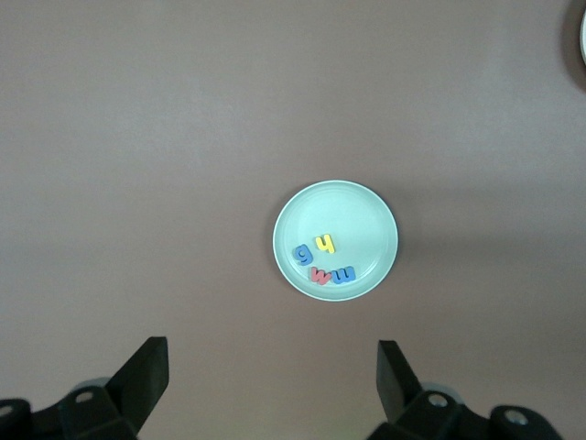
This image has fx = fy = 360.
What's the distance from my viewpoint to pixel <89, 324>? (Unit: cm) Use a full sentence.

Pixel <89, 324> lies at roughly 63.3 cm from the camera.

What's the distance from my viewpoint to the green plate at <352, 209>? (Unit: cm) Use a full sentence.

The green plate at <352, 209> lies at roughly 58.1 cm from the camera.

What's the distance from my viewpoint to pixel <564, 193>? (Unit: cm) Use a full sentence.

Pixel <564, 193> lies at roughly 57.7 cm from the camera.

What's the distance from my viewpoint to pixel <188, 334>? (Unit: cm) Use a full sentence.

Pixel <188, 334> lies at roughly 63.3 cm from the camera.

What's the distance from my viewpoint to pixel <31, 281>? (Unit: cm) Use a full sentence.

Pixel <31, 281> lies at roughly 61.9 cm from the camera.

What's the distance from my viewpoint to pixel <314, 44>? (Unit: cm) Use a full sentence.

Pixel <314, 44> lies at roughly 54.1 cm from the camera.

